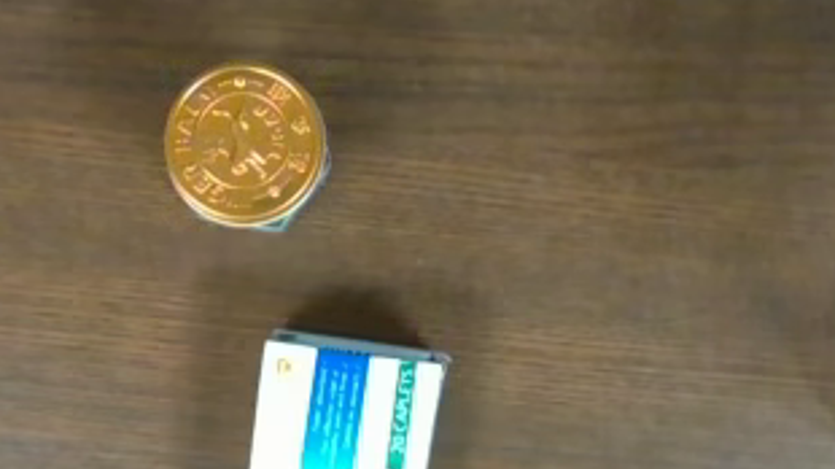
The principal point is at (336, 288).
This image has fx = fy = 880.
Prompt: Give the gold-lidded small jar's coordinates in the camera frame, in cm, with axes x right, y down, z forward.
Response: (-2.2, -3.5, 21.3)

